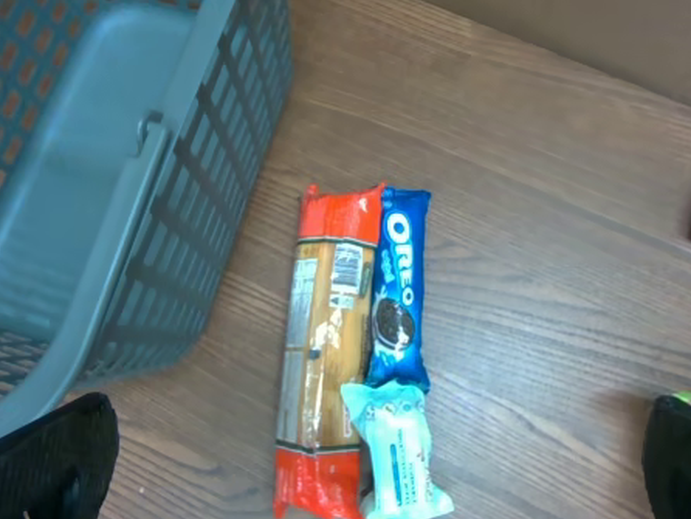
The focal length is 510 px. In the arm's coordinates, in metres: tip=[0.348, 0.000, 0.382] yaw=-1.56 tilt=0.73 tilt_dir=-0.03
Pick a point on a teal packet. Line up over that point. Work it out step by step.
Teal packet: pixel (388, 414)
Spot straight below the gripper: (356, 393)
Error right in the image ≈ 0.027 m
Error up in the image ≈ -0.016 m
Image right, in the arm's axes = (cos(yaw), sin(yaw)) = (cos(-1.56), sin(-1.56)) = (0.011, -1.000)
Image up, in the arm's axes = (-sin(yaw), cos(yaw)) = (1.000, 0.011)
Move = error right · image right + error up · image up = 0.027 · (0.011, -1.000) + (-0.016) · (1.000, 0.011) = (-0.016, -0.027) m
New position = tip + move = (0.348, 0.000) + (-0.016, -0.027) = (0.332, -0.027) m
Distance to move = √((-0.016)² + (-0.027)²) = 0.031 m
Lined up before moving (within 0.02 m)? 0.031 ≥ 0.02, so no
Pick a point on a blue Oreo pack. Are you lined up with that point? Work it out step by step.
Blue Oreo pack: pixel (397, 281)
Spot straight below the gripper: (356, 393)
Error right in the image ≈ 0.036 m
Error up in the image ≈ 0.100 m
Image right, in the arm's axes = (cos(yaw), sin(yaw)) = (cos(-1.56), sin(-1.56)) = (0.011, -1.000)
Image up, in the arm's axes = (-sin(yaw), cos(yaw)) = (1.000, 0.011)
Move = error right · image right + error up · image up = 0.036 · (0.011, -1.000) + 0.100 · (1.000, 0.011) = (0.100, -0.035) m
New position = tip + move = (0.348, 0.000) + (0.100, -0.035) = (0.448, -0.035) m
Distance to move = √(0.100² + (-0.035)²) = 0.106 m
Lined up (within 0.02 m)? 0.106 ≥ 0.02, so no
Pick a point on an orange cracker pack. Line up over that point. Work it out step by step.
Orange cracker pack: pixel (326, 360)
Spot straight below the gripper: (356, 393)
Error right in the image ≈ -0.027 m
Error up in the image ≈ 0.027 m
Image right, in the arm's axes = (cos(yaw), sin(yaw)) = (cos(-1.56), sin(-1.56)) = (0.011, -1.000)
Image up, in the arm's axes = (-sin(yaw), cos(yaw)) = (1.000, 0.011)
Move = error right · image right + error up · image up = -0.027 · (0.011, -1.000) + 0.027 · (1.000, 0.011) = (0.027, 0.027) m
New position = tip + move = (0.348, 0.000) + (0.027, 0.027) = (0.375, 0.027) m
Distance to move = √(0.027² + 0.027²) = 0.038 m
Lined up before moving (within 0.02 m)? 0.038 ≥ 0.02, so no
